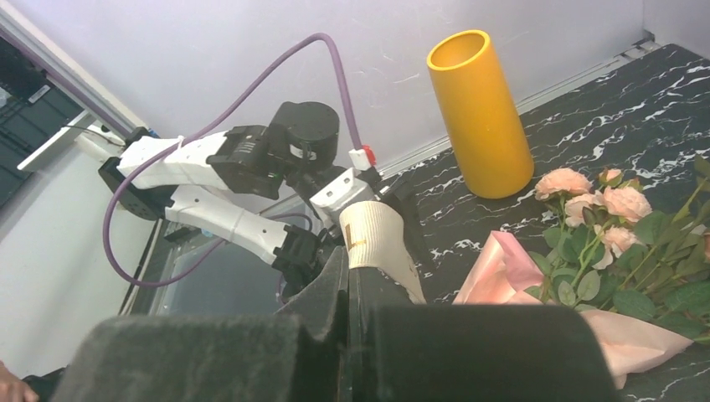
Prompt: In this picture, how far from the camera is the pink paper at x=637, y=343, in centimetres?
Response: 37.5 cm

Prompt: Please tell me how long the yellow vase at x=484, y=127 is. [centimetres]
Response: 27.7 cm

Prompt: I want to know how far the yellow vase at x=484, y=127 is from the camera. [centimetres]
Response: 53.3 cm

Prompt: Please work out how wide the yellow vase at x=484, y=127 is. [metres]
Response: 0.100 m

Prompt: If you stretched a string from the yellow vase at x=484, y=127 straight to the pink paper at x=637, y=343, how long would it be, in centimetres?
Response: 32.1 cm

